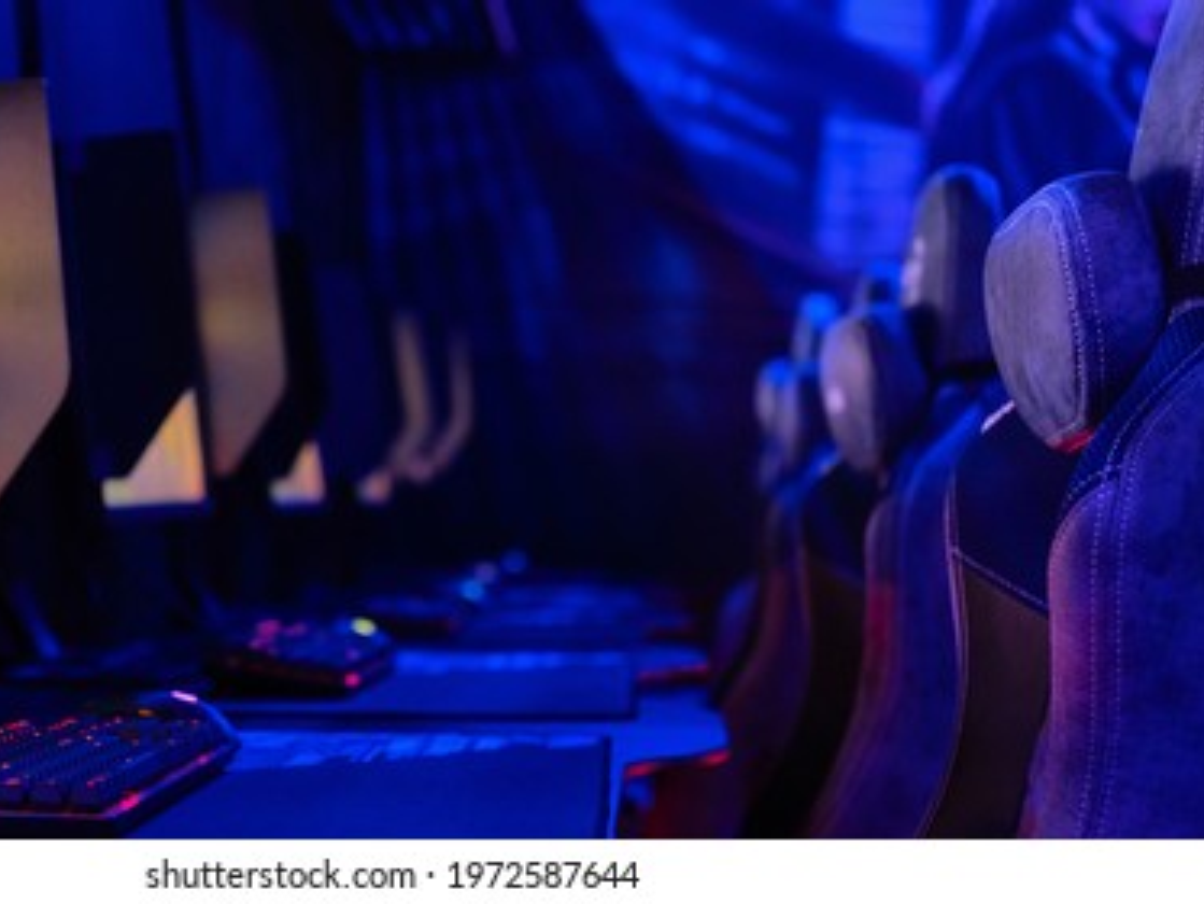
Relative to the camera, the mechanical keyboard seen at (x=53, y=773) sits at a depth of 1.80 m.
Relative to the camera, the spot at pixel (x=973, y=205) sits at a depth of 2.55 m.
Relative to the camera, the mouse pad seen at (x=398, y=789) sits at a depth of 1.92 m.
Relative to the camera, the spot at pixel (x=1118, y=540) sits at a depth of 1.72 m.
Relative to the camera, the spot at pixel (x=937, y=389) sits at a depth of 2.58 m.
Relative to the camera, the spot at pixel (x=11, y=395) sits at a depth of 2.37 m.
